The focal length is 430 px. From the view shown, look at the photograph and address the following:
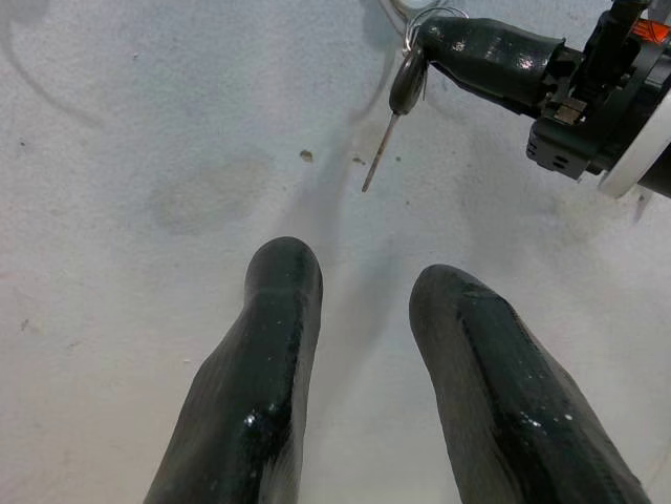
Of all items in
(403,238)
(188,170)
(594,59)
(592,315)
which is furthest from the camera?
(592,315)

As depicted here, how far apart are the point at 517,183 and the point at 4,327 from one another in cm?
36.4

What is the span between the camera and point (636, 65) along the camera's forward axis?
15.0 cm

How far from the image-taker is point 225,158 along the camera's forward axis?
260 millimetres

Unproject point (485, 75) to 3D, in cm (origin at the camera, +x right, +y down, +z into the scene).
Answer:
(6.4, -7.8, 18.3)

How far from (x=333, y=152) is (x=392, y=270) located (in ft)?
0.33

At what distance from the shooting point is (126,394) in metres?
0.32

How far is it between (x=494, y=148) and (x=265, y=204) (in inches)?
6.34

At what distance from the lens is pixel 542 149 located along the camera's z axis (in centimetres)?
18.4

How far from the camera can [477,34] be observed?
182mm

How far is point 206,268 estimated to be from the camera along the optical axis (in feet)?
0.95

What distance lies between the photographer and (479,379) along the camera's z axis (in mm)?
64

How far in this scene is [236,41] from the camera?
233mm

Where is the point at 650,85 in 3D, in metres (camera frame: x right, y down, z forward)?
(0.110, -0.060, 0.149)

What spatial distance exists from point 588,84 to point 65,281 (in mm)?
304

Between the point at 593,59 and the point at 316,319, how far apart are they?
147 millimetres

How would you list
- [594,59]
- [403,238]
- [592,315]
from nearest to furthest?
[594,59], [403,238], [592,315]

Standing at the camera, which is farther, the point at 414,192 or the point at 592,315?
the point at 592,315

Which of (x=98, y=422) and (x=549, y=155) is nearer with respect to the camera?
(x=549, y=155)

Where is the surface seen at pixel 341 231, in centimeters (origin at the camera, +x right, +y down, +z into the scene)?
(0.2, -1.6, 29.9)

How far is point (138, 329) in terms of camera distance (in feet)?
0.98

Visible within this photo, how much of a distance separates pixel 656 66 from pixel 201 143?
220 millimetres

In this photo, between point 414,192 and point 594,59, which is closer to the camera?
point 594,59
